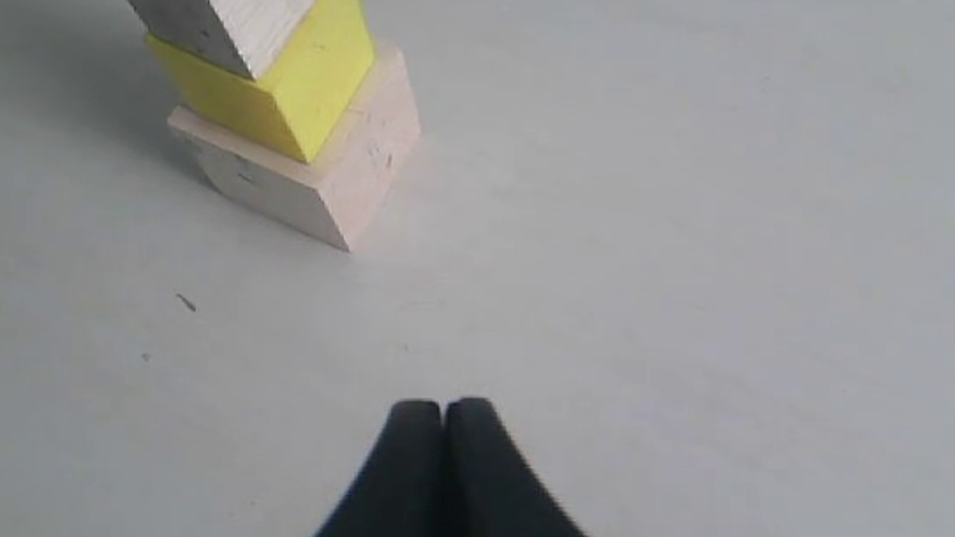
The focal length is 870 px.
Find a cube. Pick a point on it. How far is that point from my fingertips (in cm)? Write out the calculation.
Where the fingertips would meet: pixel (444, 467), depth ≈ 12.0 cm
Cube: pixel (326, 199), depth ≈ 38.5 cm
Forward = object depth - fingertip depth = 38.5 - 12.0 = 26.5 cm
Right of the fingertips ≈ -4.9 cm
Down from the fingertips ≈ -4.4 cm
Distance = √(forward² + right² + down²) = √(26.5² + (-4.9)² + (-4.4)²) = 27.3 cm
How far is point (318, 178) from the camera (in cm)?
37.4
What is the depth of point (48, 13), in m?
0.527
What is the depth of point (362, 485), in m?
0.092
